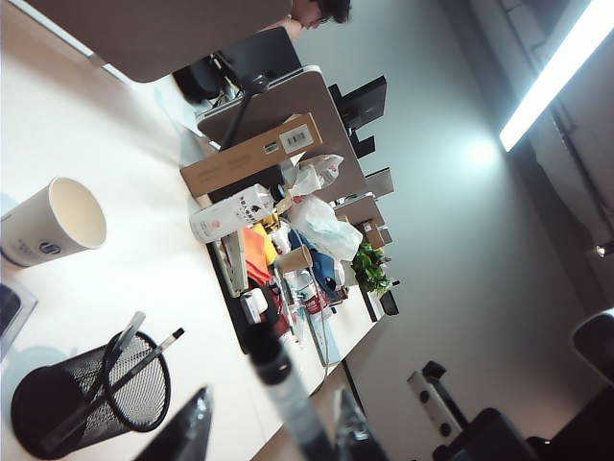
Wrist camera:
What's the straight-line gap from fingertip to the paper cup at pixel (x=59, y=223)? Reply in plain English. Measured from the fingertips, the paper cup at pixel (x=59, y=223) is 367mm away.
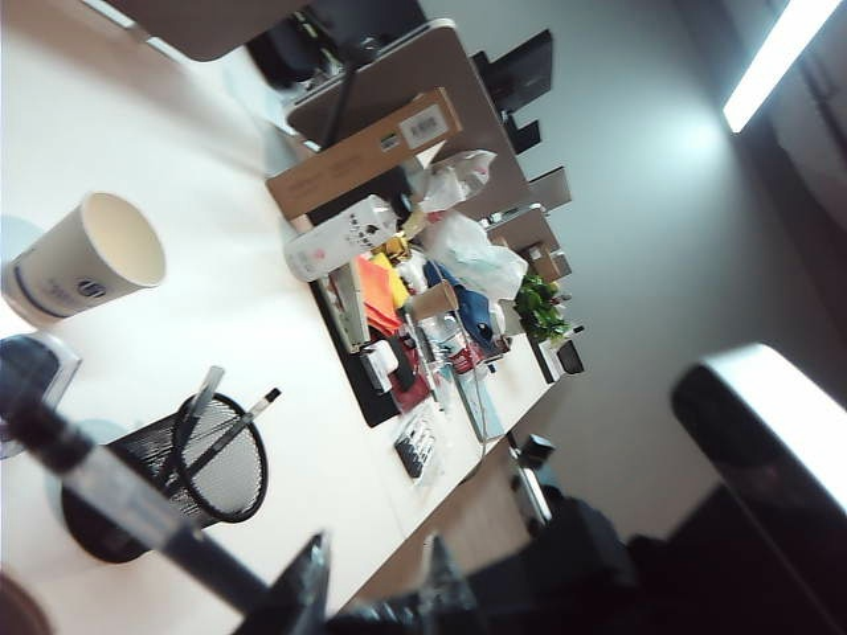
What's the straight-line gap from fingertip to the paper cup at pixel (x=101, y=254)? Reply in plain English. Measured from the fingertips, the paper cup at pixel (x=101, y=254) is 373mm away.
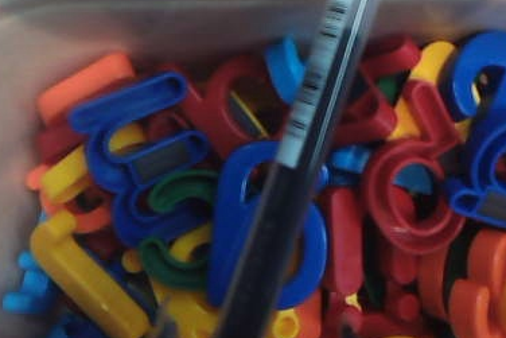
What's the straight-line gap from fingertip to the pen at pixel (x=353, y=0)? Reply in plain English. Measured from the fingertips, the pen at pixel (x=353, y=0) is 54mm away.
